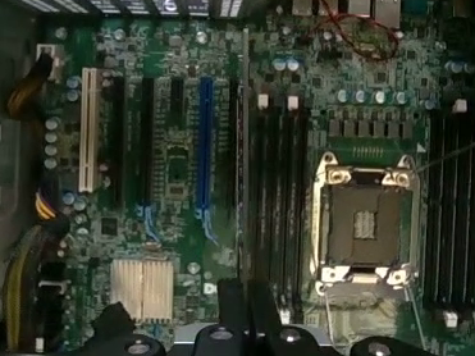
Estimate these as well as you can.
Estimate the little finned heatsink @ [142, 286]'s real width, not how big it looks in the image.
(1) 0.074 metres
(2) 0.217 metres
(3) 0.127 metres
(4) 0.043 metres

4

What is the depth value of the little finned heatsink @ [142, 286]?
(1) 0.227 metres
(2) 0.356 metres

2

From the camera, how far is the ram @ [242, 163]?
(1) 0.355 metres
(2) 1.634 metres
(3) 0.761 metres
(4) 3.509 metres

1

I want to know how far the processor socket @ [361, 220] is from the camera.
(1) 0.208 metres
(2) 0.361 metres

2

